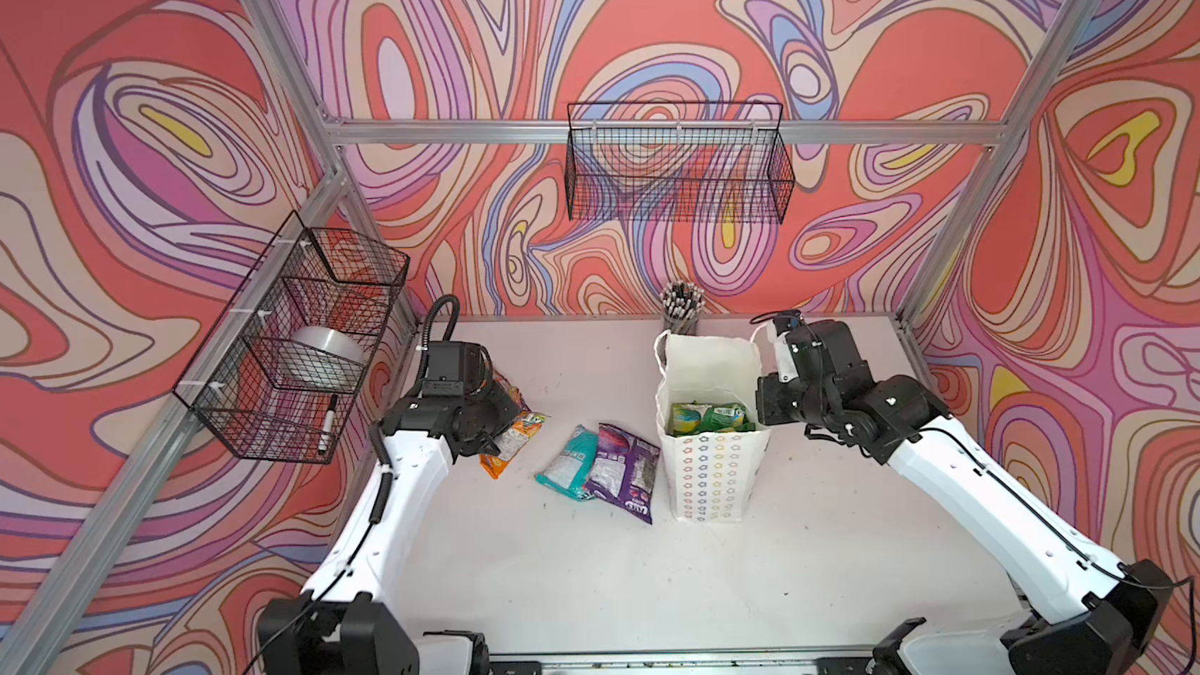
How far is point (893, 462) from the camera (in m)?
0.514
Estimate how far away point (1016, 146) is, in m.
0.930
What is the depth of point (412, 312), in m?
1.238
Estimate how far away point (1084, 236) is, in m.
0.781
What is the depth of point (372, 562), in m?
0.432
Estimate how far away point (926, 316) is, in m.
1.220
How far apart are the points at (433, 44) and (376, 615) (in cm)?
84.7
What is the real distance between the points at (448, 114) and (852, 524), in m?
1.021
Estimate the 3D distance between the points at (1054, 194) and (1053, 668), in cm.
74.5
